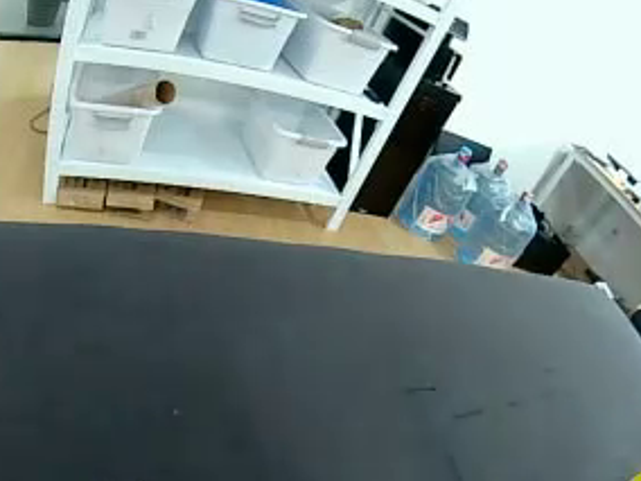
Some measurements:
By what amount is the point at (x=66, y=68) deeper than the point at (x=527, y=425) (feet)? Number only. 2.5
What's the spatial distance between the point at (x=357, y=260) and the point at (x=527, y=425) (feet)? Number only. 0.8
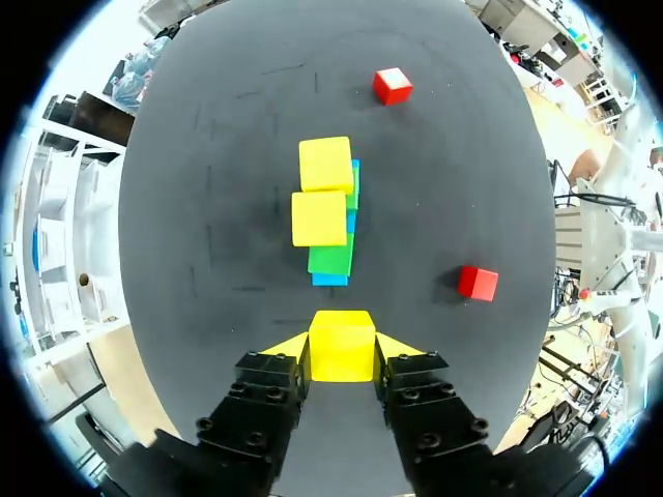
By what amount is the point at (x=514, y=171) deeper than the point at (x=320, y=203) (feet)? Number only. 0.3
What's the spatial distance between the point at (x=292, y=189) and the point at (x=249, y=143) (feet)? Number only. 0.3
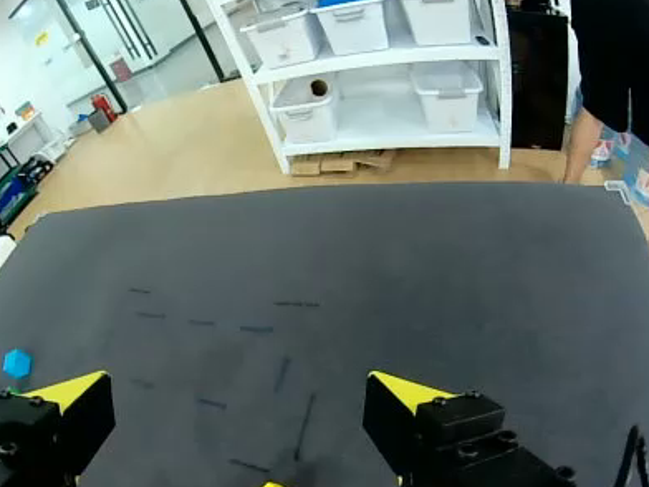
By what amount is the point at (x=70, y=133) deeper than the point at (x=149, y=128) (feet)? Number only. 2.7
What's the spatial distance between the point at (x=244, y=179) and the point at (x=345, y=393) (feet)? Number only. 5.7
